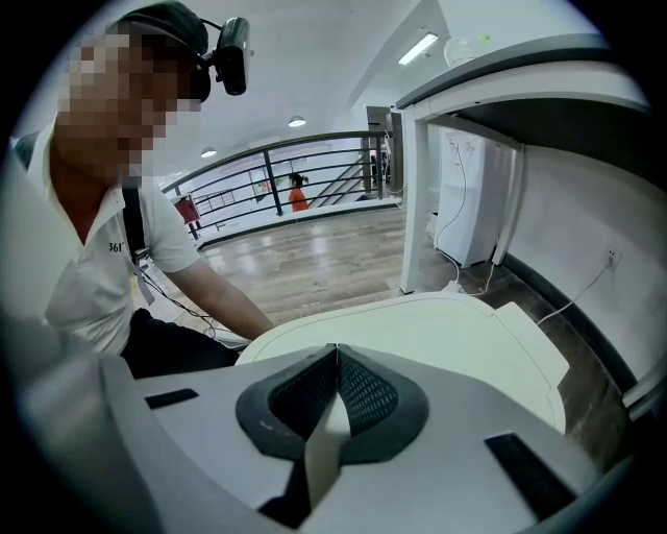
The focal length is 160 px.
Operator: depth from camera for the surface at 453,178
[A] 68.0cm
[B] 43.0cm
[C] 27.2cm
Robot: A
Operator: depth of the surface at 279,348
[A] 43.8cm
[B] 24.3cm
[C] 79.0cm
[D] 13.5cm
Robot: D
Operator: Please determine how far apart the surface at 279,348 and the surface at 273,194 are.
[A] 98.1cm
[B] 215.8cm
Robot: B
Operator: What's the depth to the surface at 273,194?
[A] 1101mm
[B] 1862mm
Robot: B
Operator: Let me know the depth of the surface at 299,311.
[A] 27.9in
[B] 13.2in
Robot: A
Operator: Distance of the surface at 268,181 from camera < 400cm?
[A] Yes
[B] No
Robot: A
